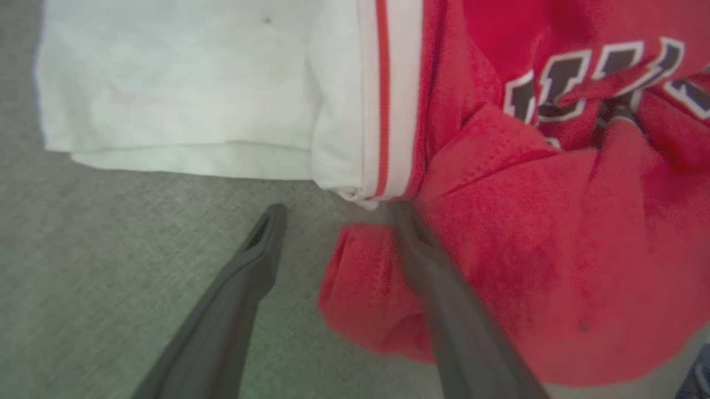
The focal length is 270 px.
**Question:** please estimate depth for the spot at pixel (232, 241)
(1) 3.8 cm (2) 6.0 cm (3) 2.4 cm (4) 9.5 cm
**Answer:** (4)

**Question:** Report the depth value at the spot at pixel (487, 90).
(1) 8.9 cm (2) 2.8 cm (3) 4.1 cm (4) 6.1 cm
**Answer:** (1)

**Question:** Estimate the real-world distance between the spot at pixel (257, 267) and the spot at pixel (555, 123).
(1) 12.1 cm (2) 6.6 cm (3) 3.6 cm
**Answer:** (1)

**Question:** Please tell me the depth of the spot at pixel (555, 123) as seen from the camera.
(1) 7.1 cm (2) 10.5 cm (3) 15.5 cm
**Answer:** (2)

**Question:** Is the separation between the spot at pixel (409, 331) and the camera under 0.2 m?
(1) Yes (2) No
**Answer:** (1)

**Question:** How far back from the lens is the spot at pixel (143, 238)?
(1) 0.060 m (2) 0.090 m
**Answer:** (2)

